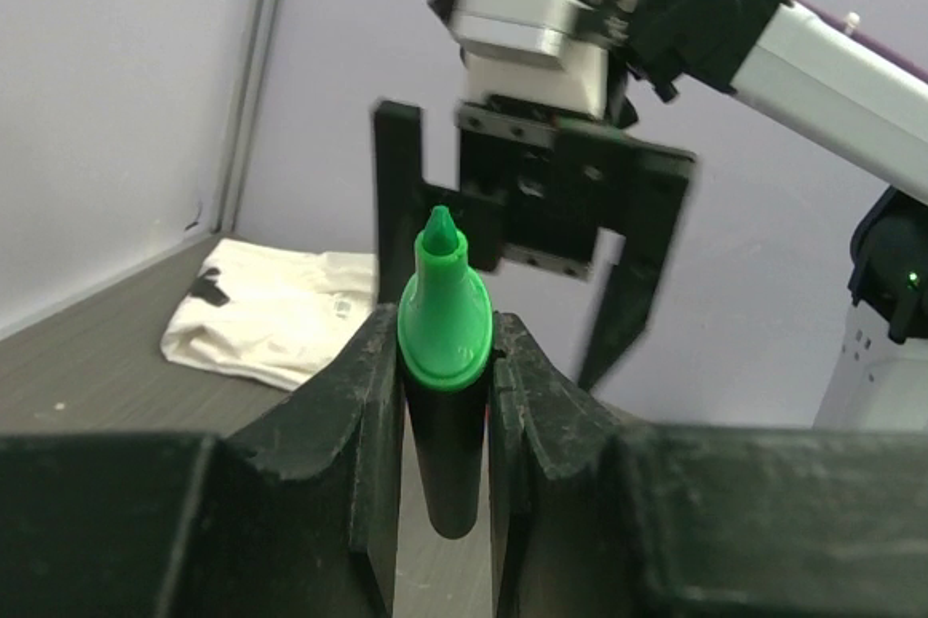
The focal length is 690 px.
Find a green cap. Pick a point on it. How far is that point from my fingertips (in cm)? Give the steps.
Where the fingertips would meet: pixel (441, 321), depth ≈ 14.9 cm
Green cap: pixel (446, 302), depth ≈ 11.0 cm
Ahead = object depth − fingertip depth = 11.0 − 14.9 = -3.9 cm
Right of the fingertips ≈ 0.1 cm
Down from the fingertips ≈ -0.8 cm
Distance = √(ahead² + right² + down²) = √((-3.9)² + 0.1² + (-0.8)²) = 4.0 cm
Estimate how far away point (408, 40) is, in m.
0.854
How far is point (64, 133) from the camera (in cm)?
67.3
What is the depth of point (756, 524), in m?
0.031
